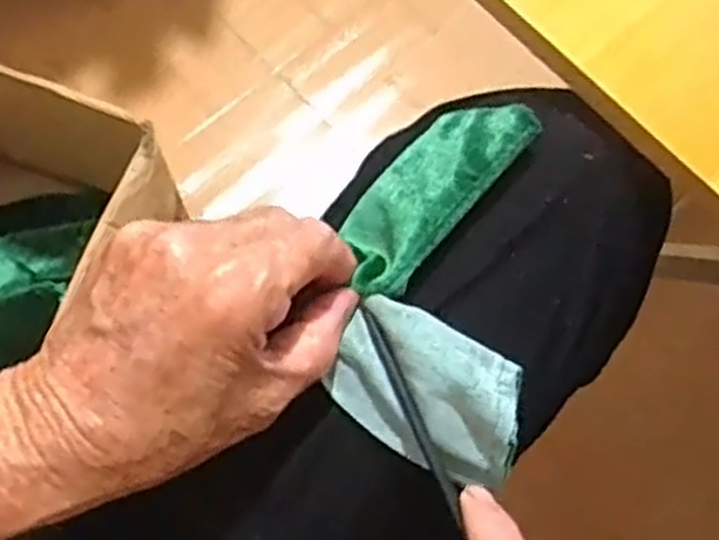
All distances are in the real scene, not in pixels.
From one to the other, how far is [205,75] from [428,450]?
0.682 m

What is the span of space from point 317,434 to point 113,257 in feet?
0.344

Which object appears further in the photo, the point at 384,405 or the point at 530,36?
the point at 530,36

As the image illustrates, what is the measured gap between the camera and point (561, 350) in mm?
365

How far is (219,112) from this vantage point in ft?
2.981

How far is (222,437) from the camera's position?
284 mm

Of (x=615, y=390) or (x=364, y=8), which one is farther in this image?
(x=364, y=8)

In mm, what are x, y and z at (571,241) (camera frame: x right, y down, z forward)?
(88, -12, 349)

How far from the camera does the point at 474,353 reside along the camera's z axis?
32.5cm

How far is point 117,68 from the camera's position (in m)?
0.910

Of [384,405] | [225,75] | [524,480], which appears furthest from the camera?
[225,75]

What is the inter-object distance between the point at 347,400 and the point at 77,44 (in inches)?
28.45

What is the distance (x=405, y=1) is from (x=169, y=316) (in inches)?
30.11

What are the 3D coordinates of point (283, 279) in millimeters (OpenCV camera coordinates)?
(-25, 3, 274)

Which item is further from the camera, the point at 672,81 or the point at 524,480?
the point at 524,480

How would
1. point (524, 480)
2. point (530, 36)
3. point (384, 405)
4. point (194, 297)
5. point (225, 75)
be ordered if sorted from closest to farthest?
point (194, 297), point (384, 405), point (530, 36), point (524, 480), point (225, 75)

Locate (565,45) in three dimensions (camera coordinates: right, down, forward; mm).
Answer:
(87, -95, 358)

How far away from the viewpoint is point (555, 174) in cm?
35.1

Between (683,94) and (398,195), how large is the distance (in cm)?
12.6

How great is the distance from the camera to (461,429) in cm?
32.1

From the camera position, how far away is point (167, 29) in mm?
926

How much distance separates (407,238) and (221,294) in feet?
0.310

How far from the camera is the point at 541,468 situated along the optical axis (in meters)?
0.813
